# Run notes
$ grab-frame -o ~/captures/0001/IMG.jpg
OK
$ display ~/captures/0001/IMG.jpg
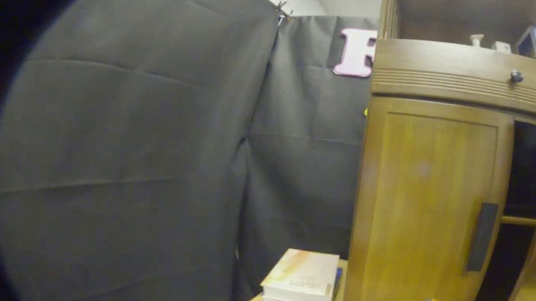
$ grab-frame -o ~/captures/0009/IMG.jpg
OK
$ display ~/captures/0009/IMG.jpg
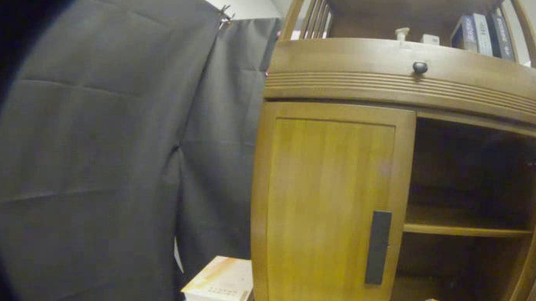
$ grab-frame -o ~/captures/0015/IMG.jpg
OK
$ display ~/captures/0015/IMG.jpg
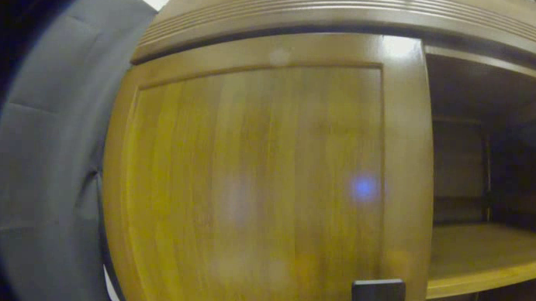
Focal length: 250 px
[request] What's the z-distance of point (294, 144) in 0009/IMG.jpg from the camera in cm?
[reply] ~47.0 centimetres
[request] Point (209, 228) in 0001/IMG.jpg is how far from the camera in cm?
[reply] ~94.7 centimetres
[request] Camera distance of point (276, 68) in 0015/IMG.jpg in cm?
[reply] ~18.4 centimetres
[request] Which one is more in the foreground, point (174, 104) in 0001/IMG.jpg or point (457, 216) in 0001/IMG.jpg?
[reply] point (457, 216) in 0001/IMG.jpg
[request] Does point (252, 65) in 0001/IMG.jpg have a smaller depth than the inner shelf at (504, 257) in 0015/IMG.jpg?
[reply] no
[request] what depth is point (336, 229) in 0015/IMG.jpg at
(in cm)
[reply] ~15.3 centimetres
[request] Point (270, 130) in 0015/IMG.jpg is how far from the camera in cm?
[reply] ~17.7 centimetres
